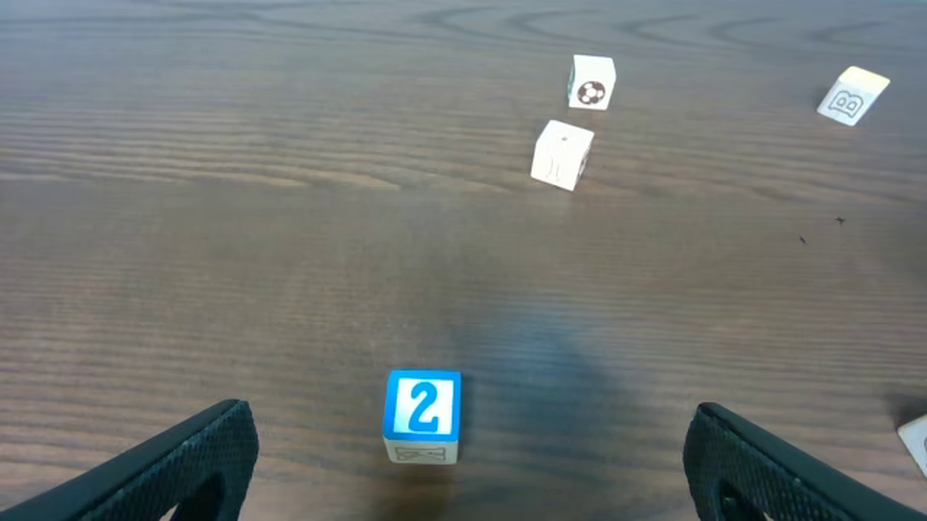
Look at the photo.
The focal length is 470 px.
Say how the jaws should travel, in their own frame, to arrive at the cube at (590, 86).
9.4 cm to the right, 3.4 cm up, 31.1 cm forward
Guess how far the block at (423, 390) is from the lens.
Approx. 19.0 cm
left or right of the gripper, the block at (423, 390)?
Left
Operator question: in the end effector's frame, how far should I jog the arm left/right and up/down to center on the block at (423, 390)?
1.7 cm to the left, 5.9 cm down
